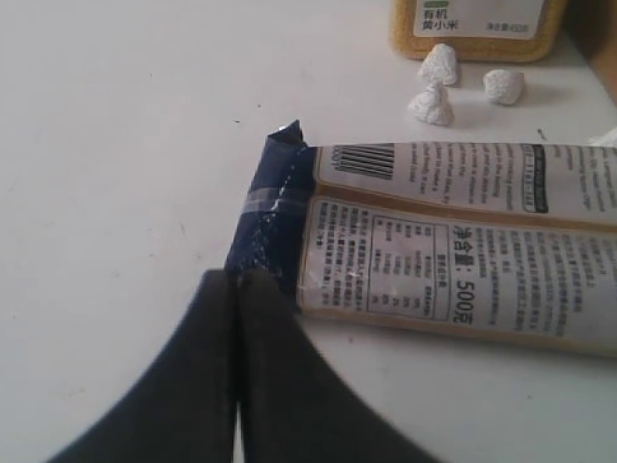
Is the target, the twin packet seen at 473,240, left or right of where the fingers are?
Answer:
Right
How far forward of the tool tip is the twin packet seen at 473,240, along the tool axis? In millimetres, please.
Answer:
90 millimeters
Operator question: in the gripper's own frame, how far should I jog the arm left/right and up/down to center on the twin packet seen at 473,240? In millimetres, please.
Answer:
Right 82 millimeters / down 33 millimeters
